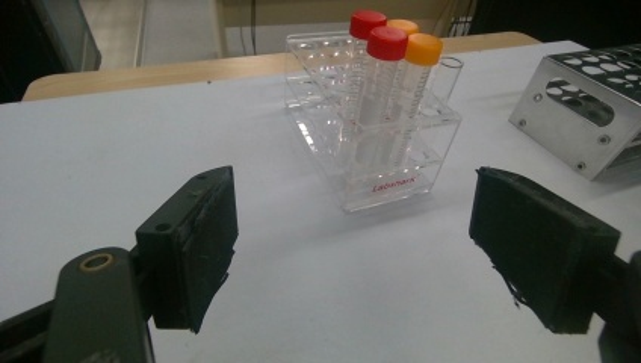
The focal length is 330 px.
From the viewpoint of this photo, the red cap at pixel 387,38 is 16.7 centimetres away.
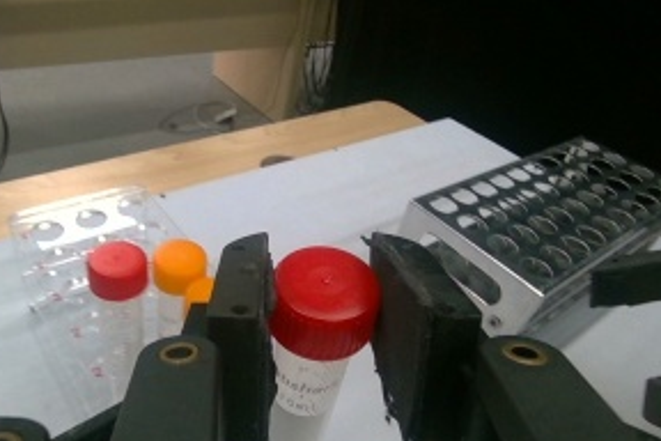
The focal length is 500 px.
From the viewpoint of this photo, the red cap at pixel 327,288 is 10.1 centimetres away.
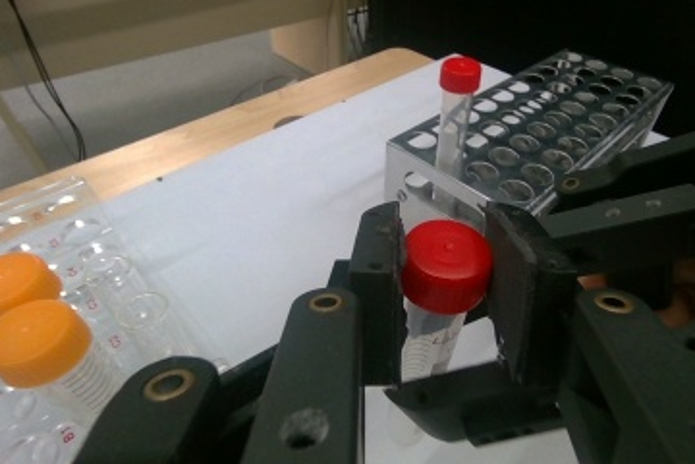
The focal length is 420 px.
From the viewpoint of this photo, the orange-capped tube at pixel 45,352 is 10.6 centimetres away.
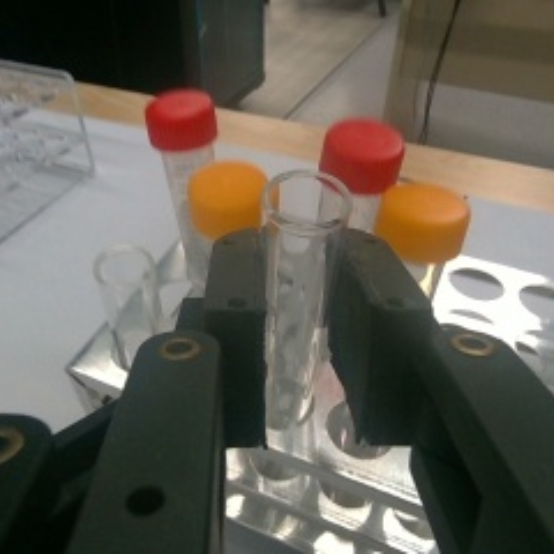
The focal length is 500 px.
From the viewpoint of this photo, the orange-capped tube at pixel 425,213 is 11.4 centimetres away.
